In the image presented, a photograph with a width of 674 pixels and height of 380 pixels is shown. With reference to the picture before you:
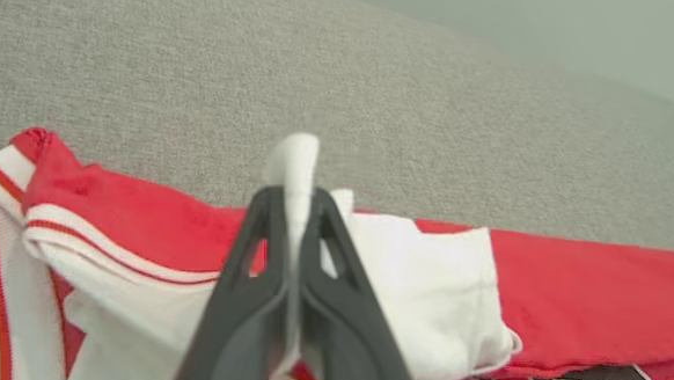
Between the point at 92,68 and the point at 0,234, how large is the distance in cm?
9.7

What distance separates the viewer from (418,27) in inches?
18.05

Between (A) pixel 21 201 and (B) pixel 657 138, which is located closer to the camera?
(A) pixel 21 201

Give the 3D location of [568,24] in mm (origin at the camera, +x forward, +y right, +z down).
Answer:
(903, 352, -255)

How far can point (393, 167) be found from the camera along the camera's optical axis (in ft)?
0.974

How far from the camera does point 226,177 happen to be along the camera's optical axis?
23.8cm

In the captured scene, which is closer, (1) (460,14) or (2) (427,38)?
(2) (427,38)

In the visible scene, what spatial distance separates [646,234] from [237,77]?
0.280 metres

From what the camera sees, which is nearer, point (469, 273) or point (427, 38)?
point (469, 273)

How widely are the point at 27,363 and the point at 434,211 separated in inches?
7.74

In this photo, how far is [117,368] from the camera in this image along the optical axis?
0.529ft

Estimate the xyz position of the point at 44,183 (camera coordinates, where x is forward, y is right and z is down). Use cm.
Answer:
(17.0, -9.3, -0.2)

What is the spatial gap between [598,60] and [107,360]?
993mm

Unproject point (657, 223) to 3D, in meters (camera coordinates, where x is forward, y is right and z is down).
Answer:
(0.404, 0.213, 0.022)

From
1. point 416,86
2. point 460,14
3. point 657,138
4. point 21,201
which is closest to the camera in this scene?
point 21,201

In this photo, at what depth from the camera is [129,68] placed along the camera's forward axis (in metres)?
0.253

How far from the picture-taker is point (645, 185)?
0.437m

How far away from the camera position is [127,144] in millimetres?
223

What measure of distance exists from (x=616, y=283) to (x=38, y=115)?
26.4 centimetres

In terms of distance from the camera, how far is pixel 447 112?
14.24 inches

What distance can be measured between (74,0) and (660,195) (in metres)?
0.415

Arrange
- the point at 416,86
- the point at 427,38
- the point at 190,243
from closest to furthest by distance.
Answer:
the point at 190,243 → the point at 416,86 → the point at 427,38

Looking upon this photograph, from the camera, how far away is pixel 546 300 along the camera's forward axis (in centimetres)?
25.4
